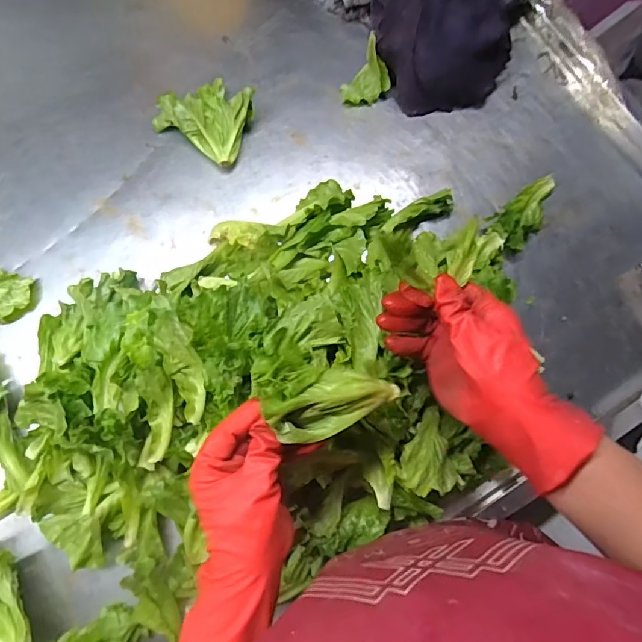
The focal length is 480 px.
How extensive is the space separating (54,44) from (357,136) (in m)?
0.391

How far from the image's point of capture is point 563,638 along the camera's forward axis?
21.2 cm

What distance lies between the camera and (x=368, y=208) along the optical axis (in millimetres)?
506

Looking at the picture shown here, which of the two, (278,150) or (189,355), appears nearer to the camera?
(189,355)

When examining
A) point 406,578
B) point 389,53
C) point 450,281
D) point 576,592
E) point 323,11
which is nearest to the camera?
point 576,592

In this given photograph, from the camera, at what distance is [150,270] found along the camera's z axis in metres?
0.507

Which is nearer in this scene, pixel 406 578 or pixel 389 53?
pixel 406 578

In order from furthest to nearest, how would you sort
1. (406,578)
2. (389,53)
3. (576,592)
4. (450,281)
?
(389,53) → (450,281) → (406,578) → (576,592)

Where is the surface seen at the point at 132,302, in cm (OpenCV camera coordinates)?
(-17.4, -1.7, 43.0)

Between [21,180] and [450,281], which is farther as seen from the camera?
[21,180]

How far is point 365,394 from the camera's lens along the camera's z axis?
1.089 feet

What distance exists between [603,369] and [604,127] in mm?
289

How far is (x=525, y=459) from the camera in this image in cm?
33.3

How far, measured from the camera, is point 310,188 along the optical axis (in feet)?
1.786

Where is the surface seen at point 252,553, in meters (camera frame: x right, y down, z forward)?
(-0.044, 0.149, 0.302)

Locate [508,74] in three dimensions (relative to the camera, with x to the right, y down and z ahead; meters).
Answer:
(0.222, -0.295, 0.603)

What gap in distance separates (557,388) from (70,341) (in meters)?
0.492

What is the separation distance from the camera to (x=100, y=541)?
41.4cm

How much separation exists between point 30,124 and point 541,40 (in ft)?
2.053

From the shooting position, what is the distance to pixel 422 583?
26.7 centimetres

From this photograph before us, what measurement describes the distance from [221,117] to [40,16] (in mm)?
287

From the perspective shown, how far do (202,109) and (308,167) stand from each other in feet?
0.444

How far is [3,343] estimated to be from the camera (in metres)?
0.479
